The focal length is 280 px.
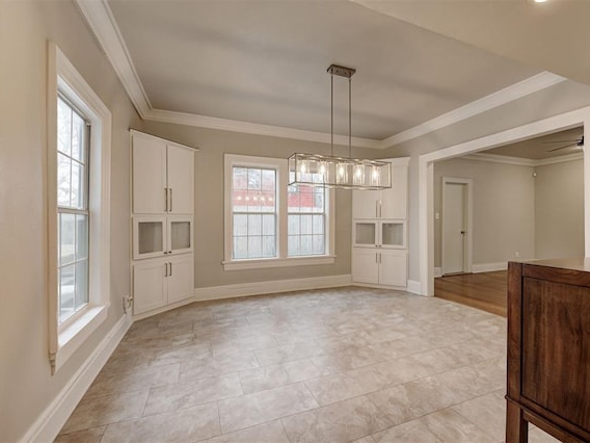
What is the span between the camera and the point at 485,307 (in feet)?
12.6

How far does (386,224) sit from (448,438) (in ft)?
12.5

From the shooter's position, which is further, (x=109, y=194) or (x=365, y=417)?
(x=109, y=194)

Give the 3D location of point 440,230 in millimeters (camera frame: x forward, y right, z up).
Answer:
(6179, 3348, -200)

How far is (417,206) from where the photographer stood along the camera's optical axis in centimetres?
461

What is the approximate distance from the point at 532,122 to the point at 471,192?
3679 millimetres

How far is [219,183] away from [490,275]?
20.3 feet

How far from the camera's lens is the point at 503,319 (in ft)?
11.1

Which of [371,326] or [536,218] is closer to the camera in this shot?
[371,326]

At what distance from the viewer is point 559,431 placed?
0.93m

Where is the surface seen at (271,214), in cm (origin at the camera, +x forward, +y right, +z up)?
(477, -39, 12)

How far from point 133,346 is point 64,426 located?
3.56 feet

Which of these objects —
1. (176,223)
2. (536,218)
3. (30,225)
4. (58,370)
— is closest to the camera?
(30,225)

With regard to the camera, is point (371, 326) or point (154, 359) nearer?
point (154, 359)

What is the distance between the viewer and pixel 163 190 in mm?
3735

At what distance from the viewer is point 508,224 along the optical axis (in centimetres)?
671

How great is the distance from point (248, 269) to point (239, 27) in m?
3.36

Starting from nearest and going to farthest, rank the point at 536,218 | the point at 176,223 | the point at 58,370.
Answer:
1. the point at 58,370
2. the point at 176,223
3. the point at 536,218

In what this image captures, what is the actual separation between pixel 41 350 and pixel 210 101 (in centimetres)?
316

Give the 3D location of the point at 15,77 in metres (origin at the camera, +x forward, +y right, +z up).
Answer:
(1.31, -1.29, 0.66)

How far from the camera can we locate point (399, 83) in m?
3.13

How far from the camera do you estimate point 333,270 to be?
5.15 metres

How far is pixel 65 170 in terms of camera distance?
6.79 feet
